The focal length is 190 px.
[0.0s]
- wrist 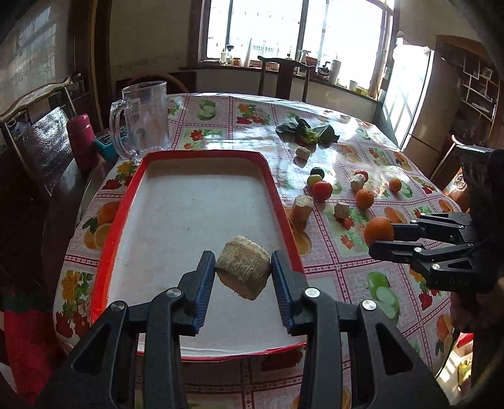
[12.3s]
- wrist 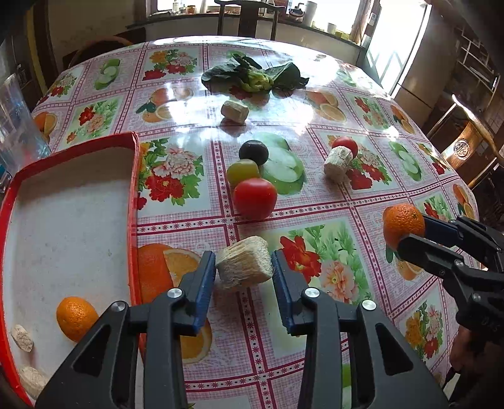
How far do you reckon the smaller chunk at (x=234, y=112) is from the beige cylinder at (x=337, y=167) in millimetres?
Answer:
126 mm
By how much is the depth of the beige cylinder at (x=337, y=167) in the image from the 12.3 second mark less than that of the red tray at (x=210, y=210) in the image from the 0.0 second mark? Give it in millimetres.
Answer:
92 mm
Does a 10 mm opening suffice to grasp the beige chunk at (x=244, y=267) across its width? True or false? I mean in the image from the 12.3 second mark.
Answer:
false
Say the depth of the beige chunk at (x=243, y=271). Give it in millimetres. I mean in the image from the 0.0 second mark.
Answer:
108 mm
